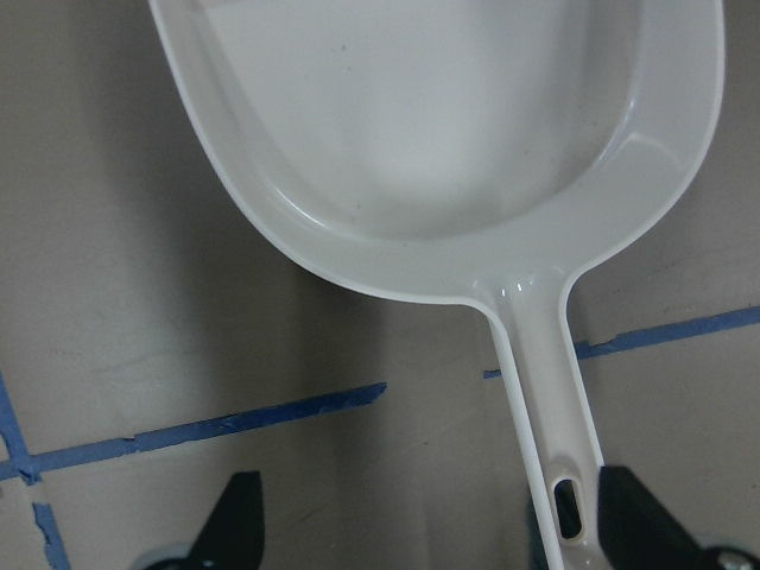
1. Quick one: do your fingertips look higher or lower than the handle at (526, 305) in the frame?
lower
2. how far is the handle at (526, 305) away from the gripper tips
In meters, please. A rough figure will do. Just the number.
0.09
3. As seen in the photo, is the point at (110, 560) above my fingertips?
no
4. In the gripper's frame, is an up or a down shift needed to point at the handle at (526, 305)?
up
